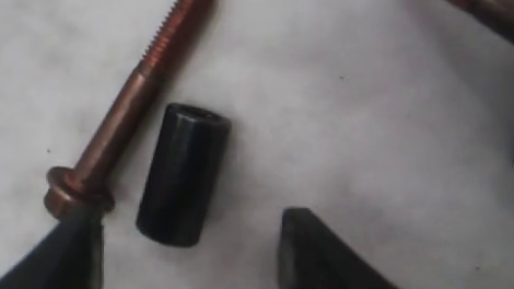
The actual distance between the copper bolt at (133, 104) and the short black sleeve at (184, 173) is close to 23mm.
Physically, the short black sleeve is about 36mm in length.
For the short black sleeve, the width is 18mm.
